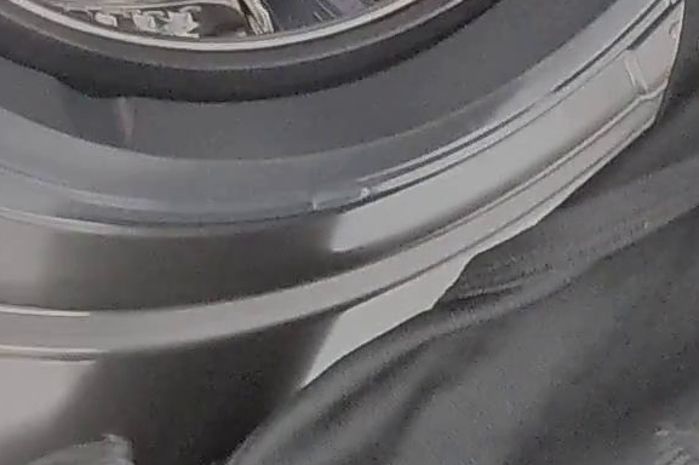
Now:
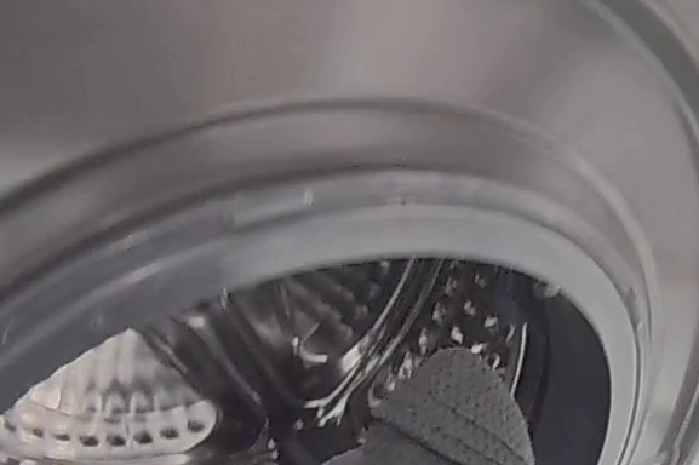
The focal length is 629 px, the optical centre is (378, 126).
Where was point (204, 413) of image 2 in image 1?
out of view
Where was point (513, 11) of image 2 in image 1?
out of view
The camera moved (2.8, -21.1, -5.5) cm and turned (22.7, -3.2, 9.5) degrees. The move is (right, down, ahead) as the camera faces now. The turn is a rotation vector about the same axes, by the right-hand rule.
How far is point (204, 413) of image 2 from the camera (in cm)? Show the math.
Same point in image 1: out of view, so can't triangulate
Estimated depth ≈ 52.0 cm
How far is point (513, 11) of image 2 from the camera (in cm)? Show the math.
Same point in image 1: out of view, so can't triangulate
Estimated depth ≈ 16.1 cm
